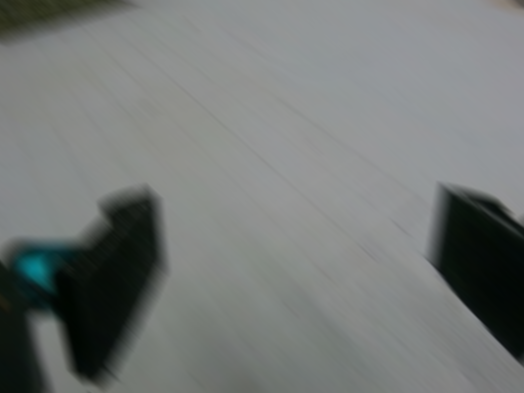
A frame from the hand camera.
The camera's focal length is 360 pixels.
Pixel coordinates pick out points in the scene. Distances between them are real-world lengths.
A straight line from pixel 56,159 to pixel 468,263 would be 9 in long.
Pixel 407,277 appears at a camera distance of 6 in.
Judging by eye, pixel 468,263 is 3 in from the camera.
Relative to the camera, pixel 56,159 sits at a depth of 9 in.
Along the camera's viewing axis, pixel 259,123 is 10 in out.
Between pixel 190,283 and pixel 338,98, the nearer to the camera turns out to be pixel 190,283.
